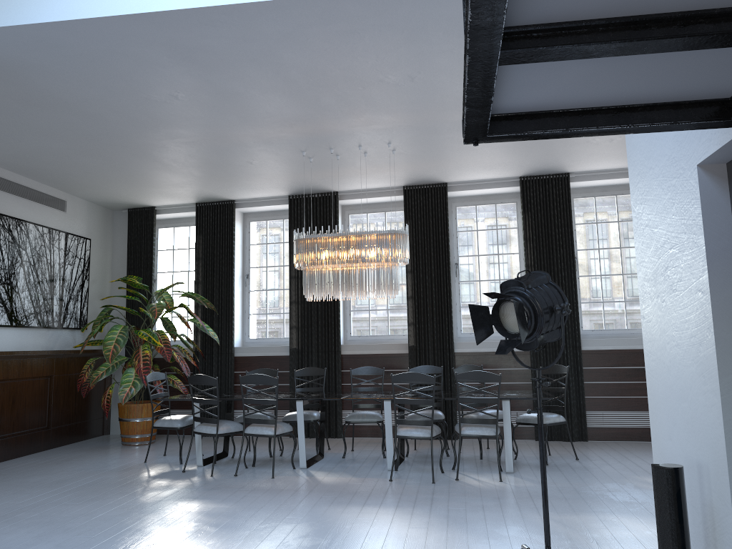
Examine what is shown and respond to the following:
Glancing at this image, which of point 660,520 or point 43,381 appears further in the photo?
point 43,381

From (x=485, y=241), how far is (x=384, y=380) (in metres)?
2.31

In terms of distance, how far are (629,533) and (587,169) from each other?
4960 millimetres

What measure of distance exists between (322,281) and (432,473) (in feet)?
7.83

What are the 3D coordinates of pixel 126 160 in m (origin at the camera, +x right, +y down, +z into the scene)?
(-2.69, -0.99, 7.11)

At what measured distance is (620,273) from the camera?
8144mm

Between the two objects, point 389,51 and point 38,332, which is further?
point 38,332

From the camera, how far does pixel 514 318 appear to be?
3238 mm

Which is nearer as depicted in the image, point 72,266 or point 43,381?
point 43,381

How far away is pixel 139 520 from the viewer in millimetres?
4513

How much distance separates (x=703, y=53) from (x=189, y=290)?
870 centimetres

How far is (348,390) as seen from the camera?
27.6ft

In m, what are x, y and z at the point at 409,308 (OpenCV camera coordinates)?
(0.58, 0.78, 8.31)

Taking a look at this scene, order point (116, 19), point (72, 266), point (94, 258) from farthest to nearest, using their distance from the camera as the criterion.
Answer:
point (94, 258) > point (72, 266) > point (116, 19)

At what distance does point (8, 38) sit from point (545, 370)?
575 cm

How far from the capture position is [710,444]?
2572 mm

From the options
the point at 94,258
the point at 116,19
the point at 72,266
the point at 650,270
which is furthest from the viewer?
the point at 94,258

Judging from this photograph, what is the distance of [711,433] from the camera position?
8.37ft

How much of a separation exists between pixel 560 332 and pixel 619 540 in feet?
5.07

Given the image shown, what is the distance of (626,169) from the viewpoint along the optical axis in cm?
789

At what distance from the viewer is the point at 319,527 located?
4257 millimetres

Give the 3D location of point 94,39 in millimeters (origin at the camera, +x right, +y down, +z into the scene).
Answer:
(-1860, -1432, 4331)

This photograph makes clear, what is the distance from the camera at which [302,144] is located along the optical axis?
669 centimetres
